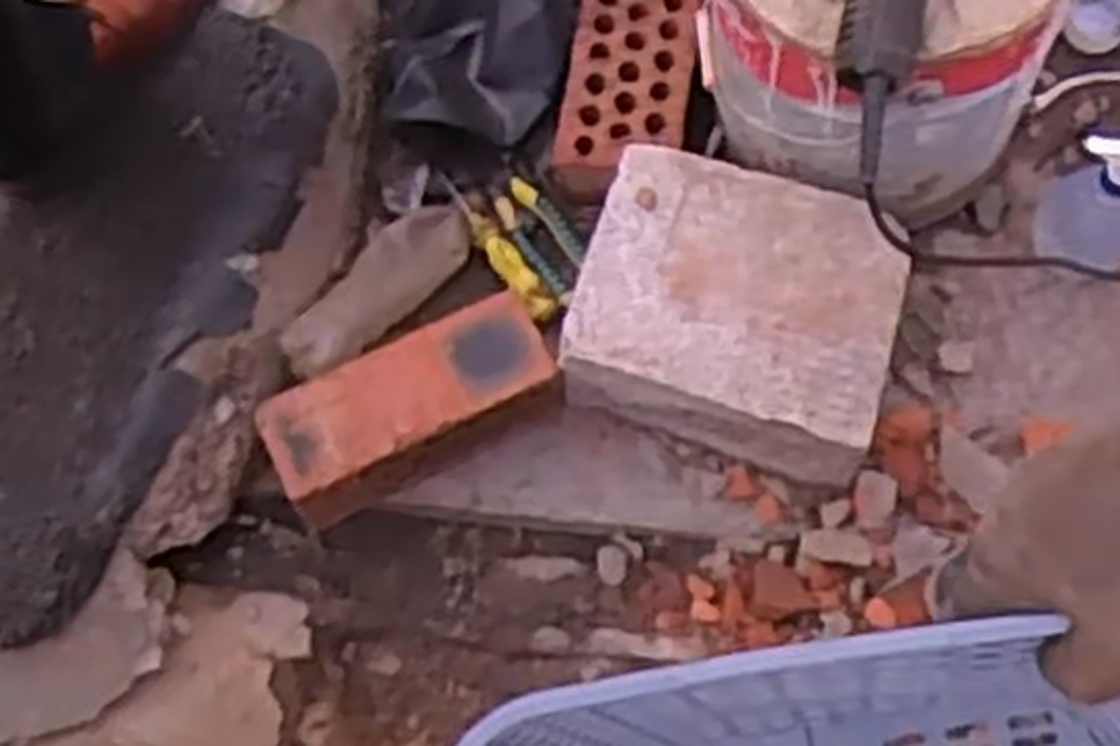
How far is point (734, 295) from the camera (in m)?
1.146
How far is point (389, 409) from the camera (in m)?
1.174
